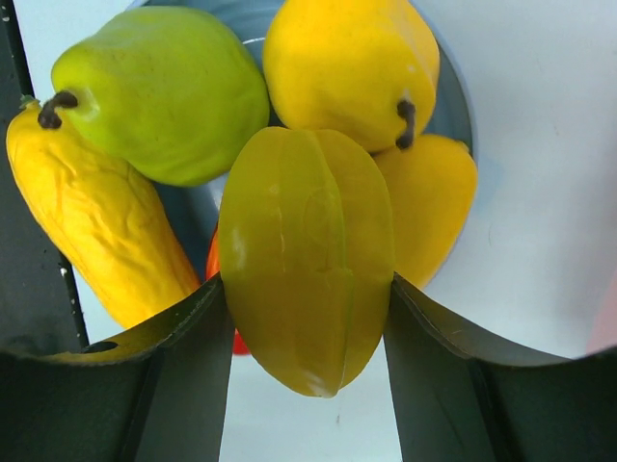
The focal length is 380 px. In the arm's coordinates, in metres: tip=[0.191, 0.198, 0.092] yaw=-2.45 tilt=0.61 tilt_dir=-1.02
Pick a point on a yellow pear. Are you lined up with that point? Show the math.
Yellow pear: at (347, 67)
Spot straight below the gripper: (309, 276)
Offset right in the image ≈ 0.015 m
Offset up in the image ≈ 0.076 m
Image right, in the arm's axes = (cos(yaw), sin(yaw)) = (cos(-2.45), sin(-2.45)) = (-0.770, -0.638)
Image up, in the arm's axes = (-sin(yaw), cos(yaw)) = (0.638, -0.770)
Move = offset right × image right + offset up × image up = 0.015 × (-0.770, -0.638) + 0.076 × (0.638, -0.770) = (0.037, -0.068) m
Goal = tip + move = (0.191, 0.198) + (0.037, -0.068) = (0.228, 0.130) m
Distance to move = √(0.037² + (-0.068)²) = 0.077 m
Lined up (within 0.02 m)? 0.077 ≥ 0.02, so no
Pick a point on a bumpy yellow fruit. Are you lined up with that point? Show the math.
Bumpy yellow fruit: at (92, 221)
Spot straight below the gripper: (309, 276)
Offset right in the image ≈ -0.084 m
Offset up in the image ≈ 0.022 m
Image right, in the arm's axes = (cos(yaw), sin(yaw)) = (cos(-2.45), sin(-2.45)) = (-0.770, -0.638)
Image up, in the arm's axes = (-sin(yaw), cos(yaw)) = (0.638, -0.770)
Move = offset right × image right + offset up × image up = -0.084 × (-0.770, -0.638) + 0.022 × (0.638, -0.770) = (0.079, 0.037) m
Goal = tip + move = (0.191, 0.198) + (0.079, 0.037) = (0.270, 0.235) m
Distance to move = √(0.079² + 0.037²) = 0.087 m
Lined up (within 0.02 m)? 0.087 ≥ 0.02, so no
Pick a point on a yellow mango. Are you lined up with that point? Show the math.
Yellow mango: at (434, 202)
Spot straight below the gripper: (309, 276)
Offset right in the image ≈ 0.060 m
Offset up in the image ≈ 0.022 m
Image right, in the arm's axes = (cos(yaw), sin(yaw)) = (cos(-2.45), sin(-2.45)) = (-0.770, -0.638)
Image up, in the arm's axes = (-sin(yaw), cos(yaw)) = (0.638, -0.770)
Move = offset right × image right + offset up × image up = 0.060 × (-0.770, -0.638) + 0.022 × (0.638, -0.770) = (-0.032, -0.055) m
Goal = tip + move = (0.191, 0.198) + (-0.032, -0.055) = (0.159, 0.143) m
Distance to move = √((-0.032)² + (-0.055)²) = 0.064 m
Lined up (within 0.02 m)? 0.064 ≥ 0.02, so no
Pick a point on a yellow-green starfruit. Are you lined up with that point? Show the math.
Yellow-green starfruit: at (308, 260)
Spot straight below the gripper: (309, 276)
Offset right in the image ≈ -0.002 m
Offset up in the image ≈ 0.019 m
Image right, in the arm's axes = (cos(yaw), sin(yaw)) = (cos(-2.45), sin(-2.45)) = (-0.770, -0.638)
Image up, in the arm's axes = (-sin(yaw), cos(yaw)) = (0.638, -0.770)
Move = offset right × image right + offset up × image up = -0.002 × (-0.770, -0.638) + 0.019 × (0.638, -0.770) = (0.014, -0.013) m
Goal = tip + move = (0.191, 0.198) + (0.014, -0.013) = (0.205, 0.185) m
Distance to move = √(0.014² + (-0.013)²) = 0.019 m
Lined up (within 0.02 m)? 0.019 < 0.02, so yes
